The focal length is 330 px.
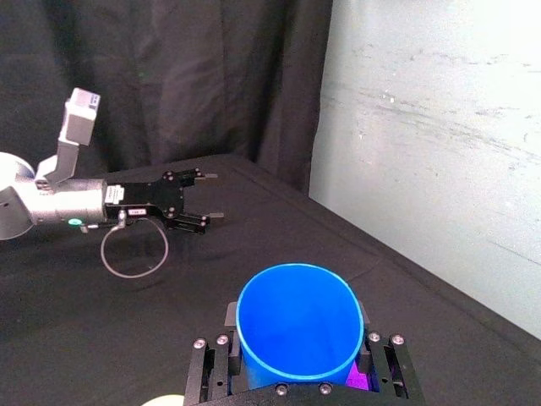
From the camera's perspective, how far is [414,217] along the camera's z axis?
82.0 centimetres

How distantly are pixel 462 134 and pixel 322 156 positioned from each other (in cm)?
46.0

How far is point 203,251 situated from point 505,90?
1.978ft

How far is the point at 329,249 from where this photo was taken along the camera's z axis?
552 mm

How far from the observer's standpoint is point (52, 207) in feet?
1.280

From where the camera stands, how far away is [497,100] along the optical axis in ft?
1.986

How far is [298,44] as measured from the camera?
82.9 centimetres

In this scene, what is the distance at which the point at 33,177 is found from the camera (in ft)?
1.345

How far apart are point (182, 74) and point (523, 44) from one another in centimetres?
68.2

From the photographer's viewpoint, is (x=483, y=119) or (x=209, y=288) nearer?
(x=209, y=288)

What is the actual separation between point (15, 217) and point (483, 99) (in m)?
0.772

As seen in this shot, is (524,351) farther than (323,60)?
No

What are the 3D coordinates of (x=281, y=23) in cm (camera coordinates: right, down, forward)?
(1.8, -45.2, 80.7)

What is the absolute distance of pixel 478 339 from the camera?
396mm

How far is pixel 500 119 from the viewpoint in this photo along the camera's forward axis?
24.00 inches

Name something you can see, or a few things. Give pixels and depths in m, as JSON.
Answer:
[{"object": "blue cup", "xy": [297, 325], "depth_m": 0.186}]

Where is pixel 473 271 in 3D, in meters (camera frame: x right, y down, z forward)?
(0.435, 0.138, 0.718)

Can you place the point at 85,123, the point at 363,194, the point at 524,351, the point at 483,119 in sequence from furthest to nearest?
the point at 363,194
the point at 483,119
the point at 524,351
the point at 85,123
